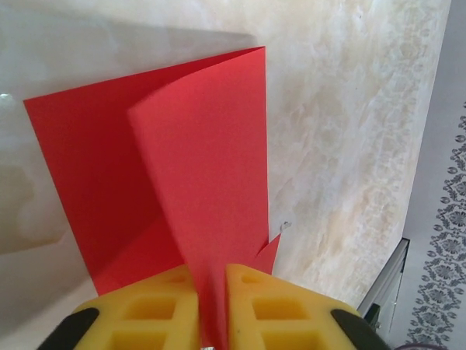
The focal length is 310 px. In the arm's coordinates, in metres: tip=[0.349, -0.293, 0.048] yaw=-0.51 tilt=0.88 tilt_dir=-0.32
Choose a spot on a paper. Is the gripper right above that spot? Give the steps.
Paper: pixel (183, 118)
Going straight down, the gripper lands at: (154, 243)
Offset right in the picture ~ 0.015 m
Offset up in the picture ~ 0.044 m
Picture right, in the arm's axes = (cos(yaw), sin(yaw)) = (cos(-0.51), sin(-0.51)) = (0.873, -0.488)
Picture up, in the arm's axes = (-sin(yaw), cos(yaw)) = (0.488, 0.873)
Move = offset right * picture right + offset up * picture up = 0.015 * (0.873, -0.488) + 0.044 * (0.488, 0.873) = (0.035, 0.031) m
New position = tip + move = (0.349, -0.293) + (0.035, 0.031) = (0.384, -0.262) m
Length of the move = sqrt(0.035**2 + 0.031**2) = 0.047 m
Lined up (within 0.02 m)? 0.047 >= 0.02, so no
